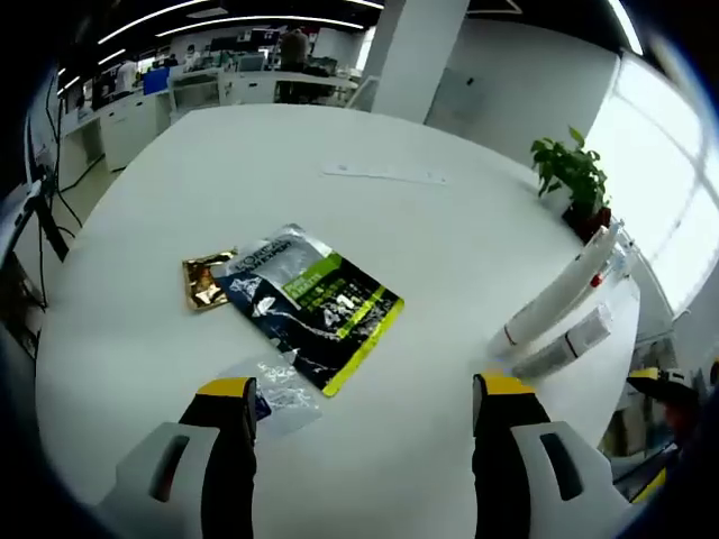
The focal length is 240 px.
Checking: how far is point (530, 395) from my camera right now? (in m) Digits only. 0.070
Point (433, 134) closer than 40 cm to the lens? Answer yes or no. No
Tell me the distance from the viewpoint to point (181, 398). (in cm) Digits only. 12.2
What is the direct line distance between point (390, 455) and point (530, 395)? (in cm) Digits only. 12.2
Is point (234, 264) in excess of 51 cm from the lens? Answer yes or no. No
